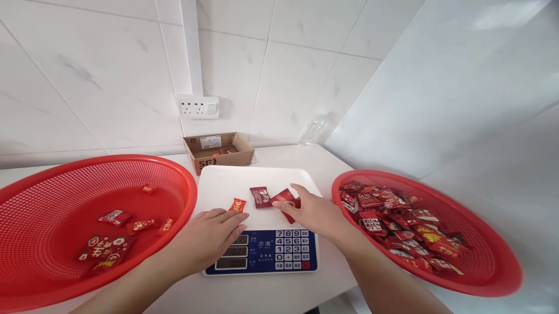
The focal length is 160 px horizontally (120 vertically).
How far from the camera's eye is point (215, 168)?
0.414 metres

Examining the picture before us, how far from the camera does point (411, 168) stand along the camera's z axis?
2.072ft

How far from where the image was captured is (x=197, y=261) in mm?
174

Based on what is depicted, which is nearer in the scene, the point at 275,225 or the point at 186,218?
the point at 186,218

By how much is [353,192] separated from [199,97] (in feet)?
1.955

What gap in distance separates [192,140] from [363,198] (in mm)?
599

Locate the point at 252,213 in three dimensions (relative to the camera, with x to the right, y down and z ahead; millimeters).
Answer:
(-57, 161, 323)

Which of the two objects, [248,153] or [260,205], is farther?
[248,153]

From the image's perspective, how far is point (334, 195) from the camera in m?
0.409

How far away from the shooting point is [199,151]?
1.932 feet

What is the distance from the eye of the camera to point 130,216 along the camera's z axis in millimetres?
301

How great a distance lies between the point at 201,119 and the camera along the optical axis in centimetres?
50.1

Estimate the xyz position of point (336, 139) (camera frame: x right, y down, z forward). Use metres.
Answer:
(0.287, -0.116, 0.897)

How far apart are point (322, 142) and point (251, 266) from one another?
2.620 feet

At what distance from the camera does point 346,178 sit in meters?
0.475

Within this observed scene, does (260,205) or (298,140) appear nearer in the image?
(260,205)

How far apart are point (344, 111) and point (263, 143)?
16.38 inches

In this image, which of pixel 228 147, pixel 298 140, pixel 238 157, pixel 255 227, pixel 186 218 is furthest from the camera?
pixel 298 140

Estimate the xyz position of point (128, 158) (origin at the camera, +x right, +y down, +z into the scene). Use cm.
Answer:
(-37.2, 0.2, 32.9)

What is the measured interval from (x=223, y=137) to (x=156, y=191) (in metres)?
0.340

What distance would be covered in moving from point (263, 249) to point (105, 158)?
0.460 m

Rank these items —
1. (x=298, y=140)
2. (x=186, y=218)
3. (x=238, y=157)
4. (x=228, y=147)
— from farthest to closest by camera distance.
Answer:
1. (x=298, y=140)
2. (x=228, y=147)
3. (x=238, y=157)
4. (x=186, y=218)

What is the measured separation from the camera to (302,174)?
0.475 meters
